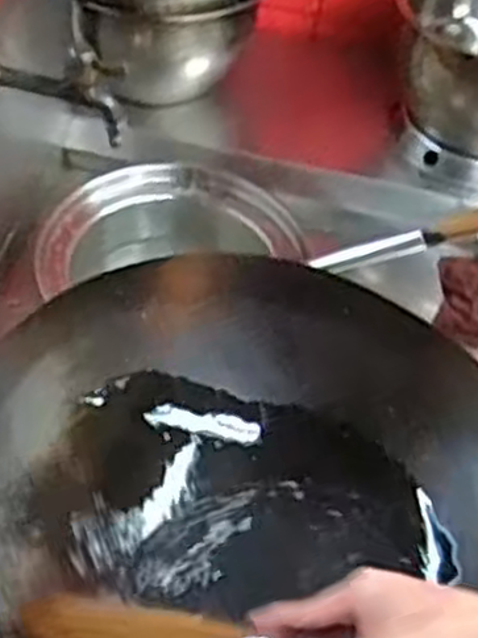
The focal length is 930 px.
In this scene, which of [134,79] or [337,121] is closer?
[134,79]

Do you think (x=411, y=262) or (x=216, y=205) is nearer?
(x=216, y=205)

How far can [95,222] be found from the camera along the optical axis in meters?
1.088

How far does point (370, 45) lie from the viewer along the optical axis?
143.3 centimetres

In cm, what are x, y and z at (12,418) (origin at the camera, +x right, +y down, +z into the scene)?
(-18.9, 8.3, 76.3)

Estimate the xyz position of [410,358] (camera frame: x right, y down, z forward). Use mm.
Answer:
(152, 38, 865)

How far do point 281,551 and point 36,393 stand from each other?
0.268 m

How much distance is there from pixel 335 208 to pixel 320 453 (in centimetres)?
46.0

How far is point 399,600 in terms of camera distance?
1.797 feet

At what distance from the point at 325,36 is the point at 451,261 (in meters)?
0.431

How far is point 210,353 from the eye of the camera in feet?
2.946

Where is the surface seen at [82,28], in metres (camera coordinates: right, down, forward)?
(-0.199, -0.359, 1.214)

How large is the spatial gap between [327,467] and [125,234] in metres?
0.395

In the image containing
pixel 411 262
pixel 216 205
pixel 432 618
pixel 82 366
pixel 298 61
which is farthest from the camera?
pixel 298 61

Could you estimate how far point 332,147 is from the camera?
154.2 centimetres

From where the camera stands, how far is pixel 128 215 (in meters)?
1.105

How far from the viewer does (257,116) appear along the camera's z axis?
5.143ft

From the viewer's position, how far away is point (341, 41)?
1.445 m

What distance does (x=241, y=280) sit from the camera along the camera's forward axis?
891mm

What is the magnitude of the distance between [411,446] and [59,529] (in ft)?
1.074

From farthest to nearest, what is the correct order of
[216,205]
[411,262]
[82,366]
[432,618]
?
[411,262] > [216,205] > [82,366] > [432,618]

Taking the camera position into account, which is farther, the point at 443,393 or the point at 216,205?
the point at 216,205

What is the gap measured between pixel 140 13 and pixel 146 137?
17.5 cm
